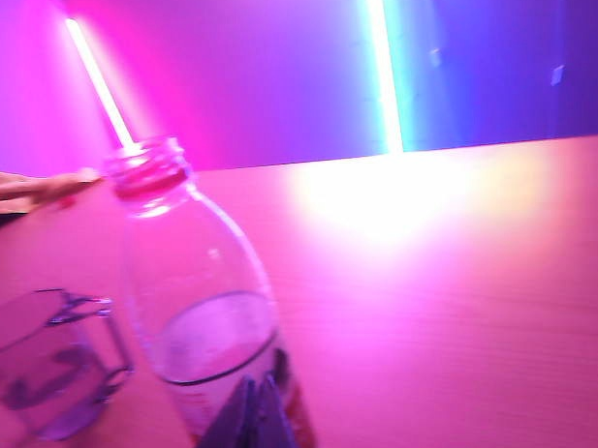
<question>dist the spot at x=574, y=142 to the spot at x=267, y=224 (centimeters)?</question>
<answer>Approx. 43.5 cm</answer>
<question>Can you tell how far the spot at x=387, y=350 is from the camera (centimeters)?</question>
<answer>Approx. 35.7 cm</answer>
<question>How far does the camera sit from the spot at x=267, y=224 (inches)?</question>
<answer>Approx. 24.4 in</answer>
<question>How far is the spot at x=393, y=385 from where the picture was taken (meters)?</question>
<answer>Approx. 0.325 m</answer>
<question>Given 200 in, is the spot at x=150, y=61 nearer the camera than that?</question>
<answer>Yes</answer>
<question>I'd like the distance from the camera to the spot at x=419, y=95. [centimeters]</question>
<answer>Approx. 177.6 cm</answer>
